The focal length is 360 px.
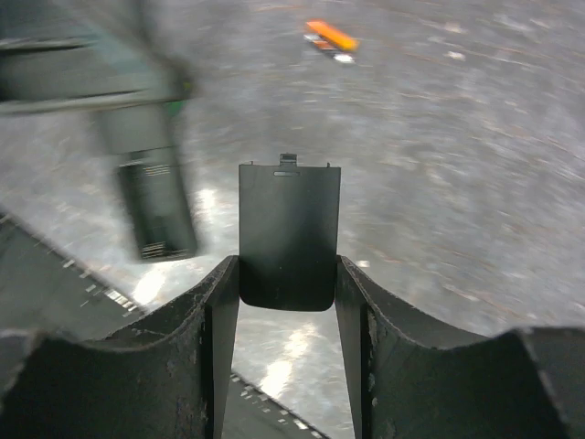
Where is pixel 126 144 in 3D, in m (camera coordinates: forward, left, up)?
(0.156, 0.072, 0.033)

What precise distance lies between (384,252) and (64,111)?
0.261 m

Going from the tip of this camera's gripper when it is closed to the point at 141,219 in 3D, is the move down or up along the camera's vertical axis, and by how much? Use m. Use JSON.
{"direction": "up", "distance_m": 0.019}

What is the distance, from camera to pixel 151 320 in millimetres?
84

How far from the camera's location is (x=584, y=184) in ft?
1.023

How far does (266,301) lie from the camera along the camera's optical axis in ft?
0.465

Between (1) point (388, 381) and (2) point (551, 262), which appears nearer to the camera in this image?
(1) point (388, 381)

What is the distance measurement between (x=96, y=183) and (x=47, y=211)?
55 millimetres

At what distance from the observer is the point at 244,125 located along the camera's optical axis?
32.6 cm

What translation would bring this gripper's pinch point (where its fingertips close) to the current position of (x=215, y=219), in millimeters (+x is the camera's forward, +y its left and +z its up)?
(179, 67, 19)

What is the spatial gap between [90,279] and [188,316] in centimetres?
30.0

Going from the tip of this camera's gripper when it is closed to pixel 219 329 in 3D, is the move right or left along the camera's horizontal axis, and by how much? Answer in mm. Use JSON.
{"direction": "left", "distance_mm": 18}

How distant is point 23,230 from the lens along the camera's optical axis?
1.103 feet

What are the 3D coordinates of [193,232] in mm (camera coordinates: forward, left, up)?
(171, 47, -6)

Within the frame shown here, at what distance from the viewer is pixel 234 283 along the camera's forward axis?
13.1 cm

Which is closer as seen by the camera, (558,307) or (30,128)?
(558,307)

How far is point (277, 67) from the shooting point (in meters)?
0.323

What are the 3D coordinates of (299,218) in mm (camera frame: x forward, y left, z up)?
(132, -3, 1)

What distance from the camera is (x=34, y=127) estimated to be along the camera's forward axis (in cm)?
33.6

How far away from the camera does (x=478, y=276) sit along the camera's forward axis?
1.042ft

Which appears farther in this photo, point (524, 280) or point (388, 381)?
point (524, 280)

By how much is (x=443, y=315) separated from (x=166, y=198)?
0.267 metres

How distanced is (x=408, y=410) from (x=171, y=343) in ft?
0.147

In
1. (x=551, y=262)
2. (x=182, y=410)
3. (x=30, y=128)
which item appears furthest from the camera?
(x=30, y=128)

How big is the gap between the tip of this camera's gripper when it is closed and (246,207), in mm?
32

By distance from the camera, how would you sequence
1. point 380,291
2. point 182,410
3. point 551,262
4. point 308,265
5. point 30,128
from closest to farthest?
point 182,410 → point 380,291 → point 308,265 → point 551,262 → point 30,128

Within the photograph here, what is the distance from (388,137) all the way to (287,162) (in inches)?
8.54
